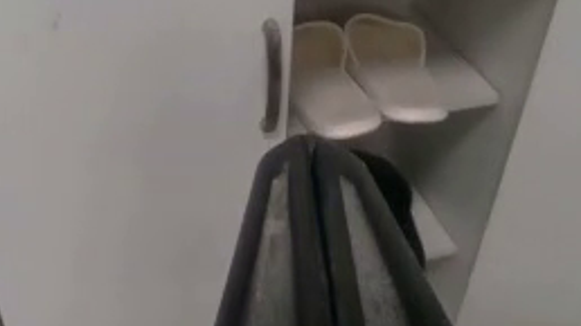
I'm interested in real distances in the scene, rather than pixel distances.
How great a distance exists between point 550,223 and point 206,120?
13.91 inches

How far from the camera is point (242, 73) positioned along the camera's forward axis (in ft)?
1.63

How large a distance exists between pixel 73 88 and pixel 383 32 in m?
0.35

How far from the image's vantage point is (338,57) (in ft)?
2.27

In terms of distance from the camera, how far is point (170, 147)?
0.52 metres

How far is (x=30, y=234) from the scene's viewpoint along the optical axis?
515 millimetres

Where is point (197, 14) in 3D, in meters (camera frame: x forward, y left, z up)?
(0.459, 0.058, 0.092)

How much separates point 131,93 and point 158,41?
4.0 centimetres

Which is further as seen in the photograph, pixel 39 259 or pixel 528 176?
pixel 528 176

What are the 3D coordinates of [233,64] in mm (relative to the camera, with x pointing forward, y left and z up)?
(491, 38, 65)

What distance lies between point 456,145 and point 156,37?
42.0 cm

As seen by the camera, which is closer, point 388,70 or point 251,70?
point 251,70

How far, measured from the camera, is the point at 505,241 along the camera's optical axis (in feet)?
2.34

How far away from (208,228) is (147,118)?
0.12 m

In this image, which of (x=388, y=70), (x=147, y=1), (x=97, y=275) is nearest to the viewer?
(x=147, y=1)

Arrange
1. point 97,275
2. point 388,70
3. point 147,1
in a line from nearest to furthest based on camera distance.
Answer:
point 147,1, point 97,275, point 388,70

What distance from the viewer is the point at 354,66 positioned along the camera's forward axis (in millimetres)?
692

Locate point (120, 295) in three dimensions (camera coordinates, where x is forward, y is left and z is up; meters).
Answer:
(0.588, 0.138, -0.107)

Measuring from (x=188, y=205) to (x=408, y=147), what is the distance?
0.40 m

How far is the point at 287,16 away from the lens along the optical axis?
0.48m

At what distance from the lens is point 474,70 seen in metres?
0.73

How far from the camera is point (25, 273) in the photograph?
0.54m

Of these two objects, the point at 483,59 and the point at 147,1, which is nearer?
the point at 147,1
